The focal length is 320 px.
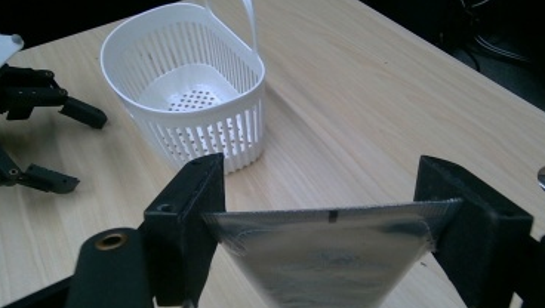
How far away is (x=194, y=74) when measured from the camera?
0.389 meters

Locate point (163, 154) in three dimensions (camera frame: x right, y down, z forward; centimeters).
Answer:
(-9.9, 0.1, 29.9)

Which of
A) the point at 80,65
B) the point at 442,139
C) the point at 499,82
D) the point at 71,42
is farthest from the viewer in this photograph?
the point at 499,82

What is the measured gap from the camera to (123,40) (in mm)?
312

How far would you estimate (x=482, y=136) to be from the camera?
347mm

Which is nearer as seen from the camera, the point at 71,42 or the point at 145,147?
the point at 145,147

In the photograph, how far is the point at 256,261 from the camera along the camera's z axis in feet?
0.253

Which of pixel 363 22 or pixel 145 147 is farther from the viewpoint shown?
pixel 363 22

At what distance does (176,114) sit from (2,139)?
0.257 m

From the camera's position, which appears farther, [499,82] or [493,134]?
[499,82]

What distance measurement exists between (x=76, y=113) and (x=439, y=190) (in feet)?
1.189

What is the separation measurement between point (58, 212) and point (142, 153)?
0.301 ft

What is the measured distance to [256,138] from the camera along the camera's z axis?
307 millimetres

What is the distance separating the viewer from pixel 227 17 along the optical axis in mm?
505

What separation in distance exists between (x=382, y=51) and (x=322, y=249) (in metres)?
0.435

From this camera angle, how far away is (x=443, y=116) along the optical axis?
36.7 centimetres

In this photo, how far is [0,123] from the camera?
14.90 inches

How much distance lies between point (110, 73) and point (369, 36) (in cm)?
35.5

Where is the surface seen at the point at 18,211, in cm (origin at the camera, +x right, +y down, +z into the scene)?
(-23.6, 5.3, 31.1)

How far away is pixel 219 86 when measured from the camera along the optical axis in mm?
383

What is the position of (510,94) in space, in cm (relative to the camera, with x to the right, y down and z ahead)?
(30.1, -7.6, 38.9)

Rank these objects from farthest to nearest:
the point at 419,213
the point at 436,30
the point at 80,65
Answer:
the point at 436,30 > the point at 80,65 > the point at 419,213

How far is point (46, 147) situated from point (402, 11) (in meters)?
1.447
